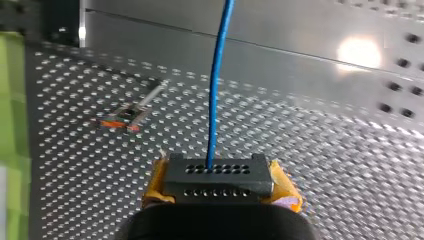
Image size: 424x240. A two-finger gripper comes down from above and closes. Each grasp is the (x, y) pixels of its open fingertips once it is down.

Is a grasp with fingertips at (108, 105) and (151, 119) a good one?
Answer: Yes

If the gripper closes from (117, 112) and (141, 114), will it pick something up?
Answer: No

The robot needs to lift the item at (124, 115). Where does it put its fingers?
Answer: [[94, 103], [164, 125]]

